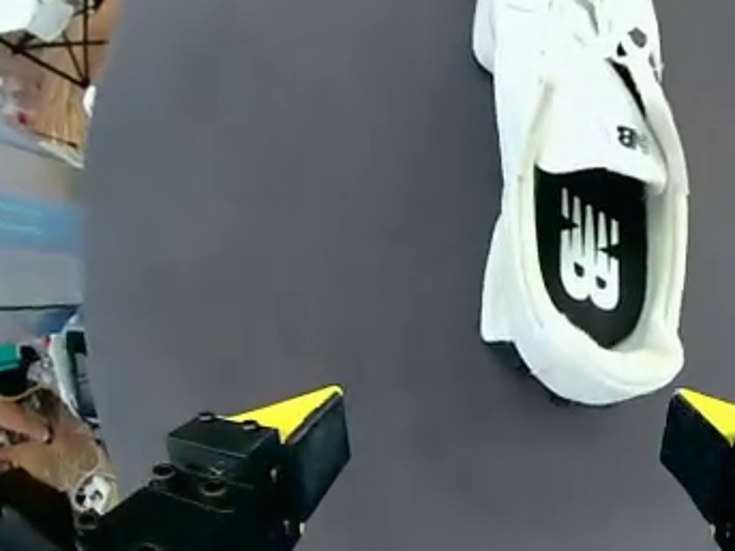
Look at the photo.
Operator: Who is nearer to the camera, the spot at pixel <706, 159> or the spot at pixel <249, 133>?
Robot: The spot at pixel <706, 159>
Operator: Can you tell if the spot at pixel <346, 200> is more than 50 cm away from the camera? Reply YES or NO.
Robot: NO
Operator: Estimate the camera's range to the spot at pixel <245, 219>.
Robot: 29.0 cm
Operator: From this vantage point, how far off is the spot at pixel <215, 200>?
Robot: 29.7 cm
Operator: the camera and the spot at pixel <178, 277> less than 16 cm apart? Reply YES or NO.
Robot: NO
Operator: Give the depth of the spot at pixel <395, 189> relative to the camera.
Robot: 26.4 cm
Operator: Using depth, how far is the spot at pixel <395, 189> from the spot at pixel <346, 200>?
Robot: 3.1 cm
